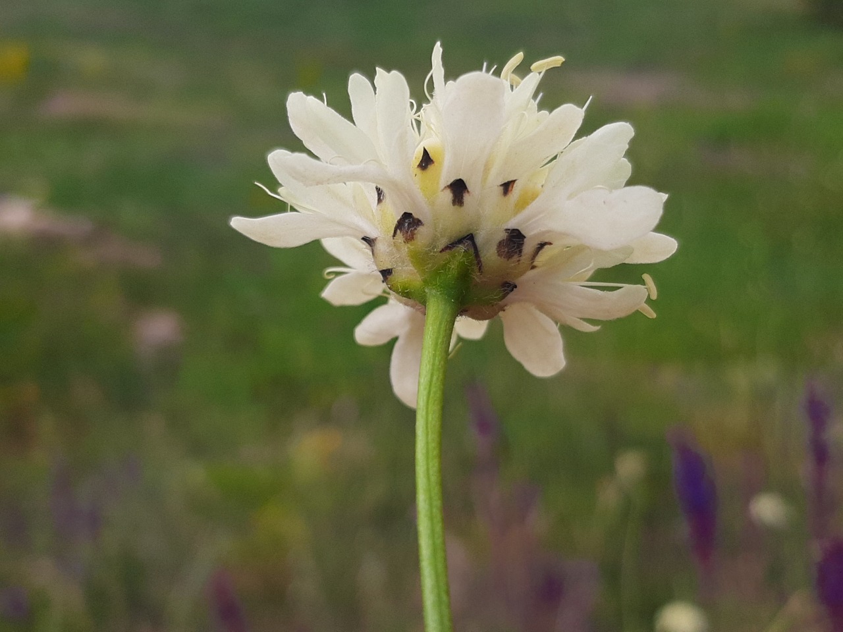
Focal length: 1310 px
In this picture, how far from the camera is the white petal at (350, 174)? Roughly is fine.
12 cm
Can you tell if the curved petal lobe at (292, 229) is more than 7 cm away from the camera? Reply YES or NO.
YES
Estimate the distance from the camera to the white flower head at (467, 209). Roughly is fine.
12 cm
